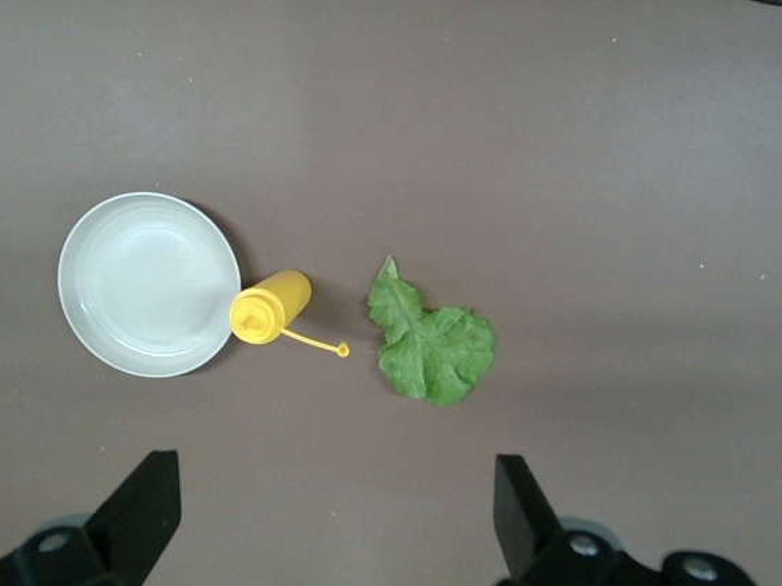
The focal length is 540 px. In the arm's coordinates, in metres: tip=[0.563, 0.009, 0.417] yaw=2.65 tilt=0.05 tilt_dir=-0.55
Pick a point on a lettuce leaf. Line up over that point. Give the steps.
Lettuce leaf: at (429, 345)
Where the gripper would land: (383, 283)
Gap right in the picture: about 0.048 m
Gap up in the picture: about -0.066 m
Picture right, in the arm's axes = (cos(yaw), sin(yaw)) = (cos(2.65), sin(2.65)) = (-0.882, 0.472)
Picture up, in the arm's axes = (-sin(yaw), cos(yaw)) = (-0.472, -0.882)
Move = gap right * picture right + gap up * picture up = 0.048 * (-0.882, 0.472) + (-0.066) * (-0.472, -0.882) = (-0.011, 0.081) m
Goal = tip + move = (0.563, 0.009) + (-0.011, 0.081) = (0.552, 0.090) m
Distance to move = sqrt((-0.011)^2 + 0.081^2) = 0.082 m
Lined up already (within 0.02 m)? 0.082 >= 0.02, so no
